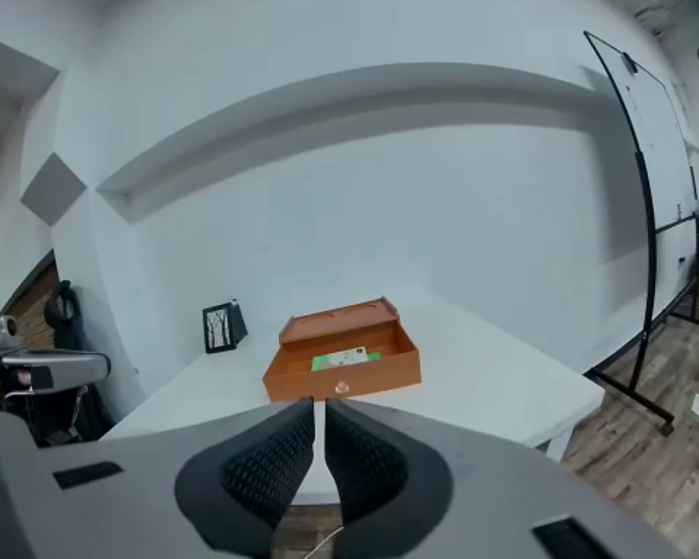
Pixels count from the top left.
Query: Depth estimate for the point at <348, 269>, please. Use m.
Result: about 0.82 m
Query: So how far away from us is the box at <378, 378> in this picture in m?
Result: about 0.34 m
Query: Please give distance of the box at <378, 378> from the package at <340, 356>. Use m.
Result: about 0.12 m
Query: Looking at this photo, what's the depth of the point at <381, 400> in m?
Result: about 0.32 m
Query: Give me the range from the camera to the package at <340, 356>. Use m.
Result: about 0.44 m
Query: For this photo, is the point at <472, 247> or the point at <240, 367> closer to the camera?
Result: the point at <240, 367>
